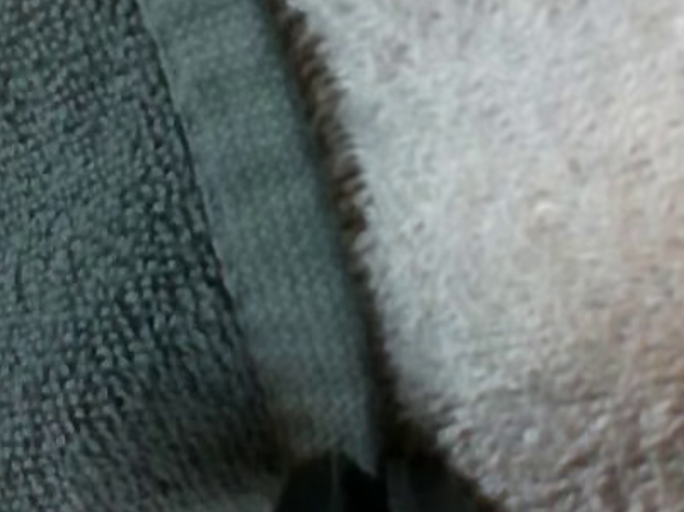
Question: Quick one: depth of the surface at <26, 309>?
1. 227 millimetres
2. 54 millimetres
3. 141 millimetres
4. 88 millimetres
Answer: 3.

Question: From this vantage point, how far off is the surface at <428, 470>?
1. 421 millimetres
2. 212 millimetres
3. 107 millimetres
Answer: 3.

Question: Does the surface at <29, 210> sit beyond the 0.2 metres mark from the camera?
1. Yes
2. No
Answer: 2.

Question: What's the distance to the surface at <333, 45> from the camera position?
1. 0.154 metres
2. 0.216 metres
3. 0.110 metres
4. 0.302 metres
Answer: 3.

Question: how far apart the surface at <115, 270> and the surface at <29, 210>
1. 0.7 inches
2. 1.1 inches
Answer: 1.

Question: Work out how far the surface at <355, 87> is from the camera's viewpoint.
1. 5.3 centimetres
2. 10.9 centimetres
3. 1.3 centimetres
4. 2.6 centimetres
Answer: 2.

